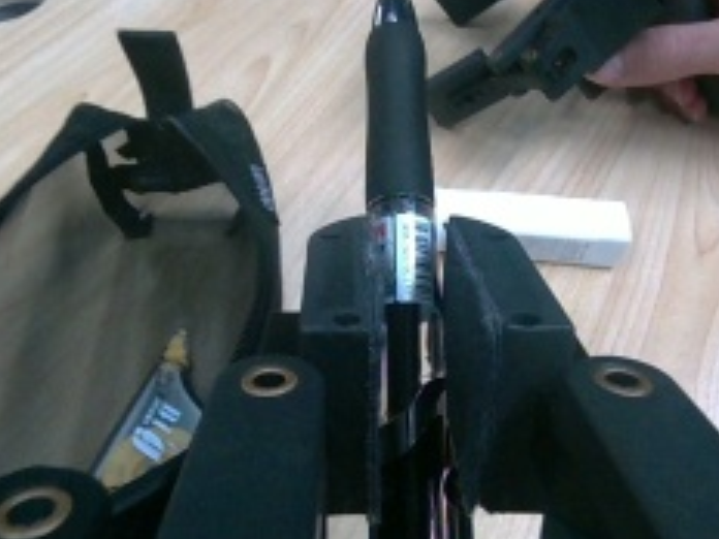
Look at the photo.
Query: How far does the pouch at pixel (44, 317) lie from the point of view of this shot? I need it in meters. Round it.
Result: around 0.25 m
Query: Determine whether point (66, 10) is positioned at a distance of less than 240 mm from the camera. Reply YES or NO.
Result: NO
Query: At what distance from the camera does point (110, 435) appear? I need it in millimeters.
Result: around 209 mm
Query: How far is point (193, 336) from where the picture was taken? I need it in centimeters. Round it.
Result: around 24 cm
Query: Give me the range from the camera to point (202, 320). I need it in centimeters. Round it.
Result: around 25 cm
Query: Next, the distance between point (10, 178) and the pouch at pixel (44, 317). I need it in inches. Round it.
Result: around 3 in
